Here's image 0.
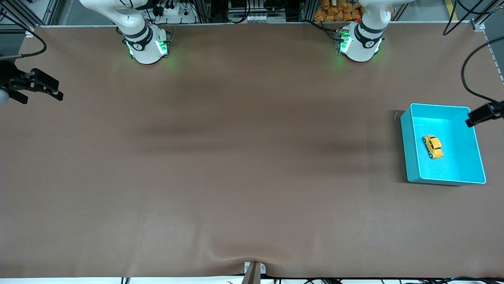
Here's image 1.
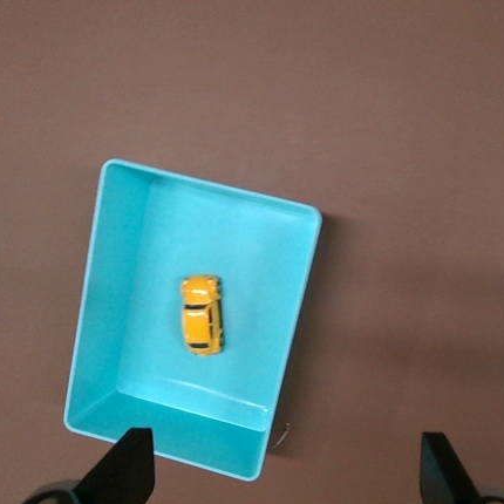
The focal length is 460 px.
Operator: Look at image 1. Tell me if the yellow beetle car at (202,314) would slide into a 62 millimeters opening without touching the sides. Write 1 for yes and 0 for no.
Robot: 1
